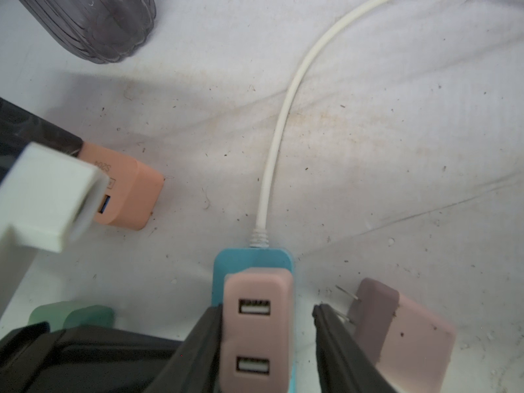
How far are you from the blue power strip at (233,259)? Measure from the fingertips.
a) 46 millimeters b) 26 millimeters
a
